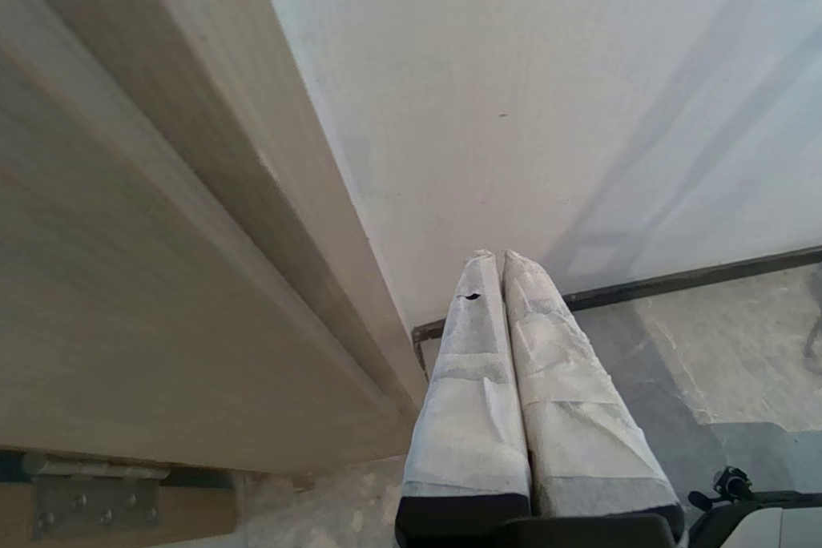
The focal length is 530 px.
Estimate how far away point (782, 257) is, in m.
0.762
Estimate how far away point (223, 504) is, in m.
0.620
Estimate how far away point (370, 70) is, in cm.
29.1
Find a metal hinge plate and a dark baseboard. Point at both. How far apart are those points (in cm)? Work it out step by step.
Metal hinge plate: at (85, 505), depth ≈ 38.4 cm
Dark baseboard: at (586, 299), depth ≈ 75.2 cm
Difference across the image ≈ 48.5 cm
Depth difference = 75.2 - 38.4 = 36.8 cm
Distance = √(difference across the image² + depth difference²) = √(48.5² + 36.8²) = 60.9 cm
